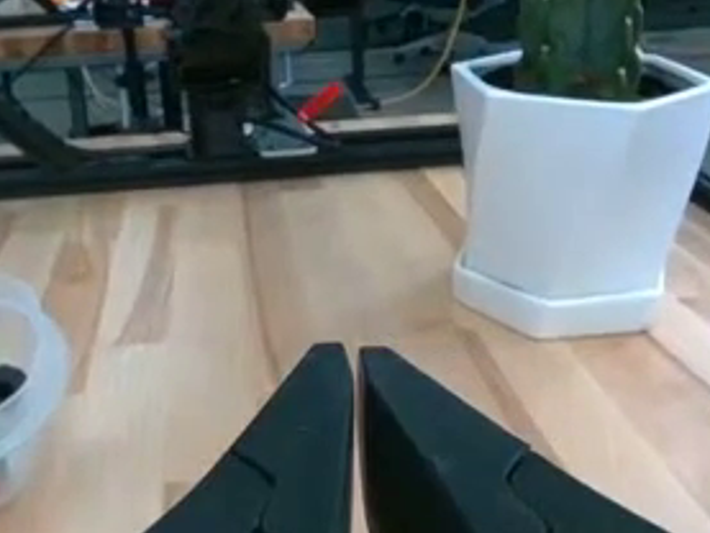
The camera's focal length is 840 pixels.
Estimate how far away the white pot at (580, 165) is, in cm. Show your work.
Physical size ≈ 11.7 cm
Edges: (467, 194), (688, 194)
Apparent size = 688 − 467 = 221 px
Distance = focal length × physical size / apparent size = 840 × 11.7 / 221 = 44.5 cm
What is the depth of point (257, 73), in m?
0.737
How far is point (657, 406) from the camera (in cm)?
40.8
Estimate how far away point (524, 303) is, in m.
0.471
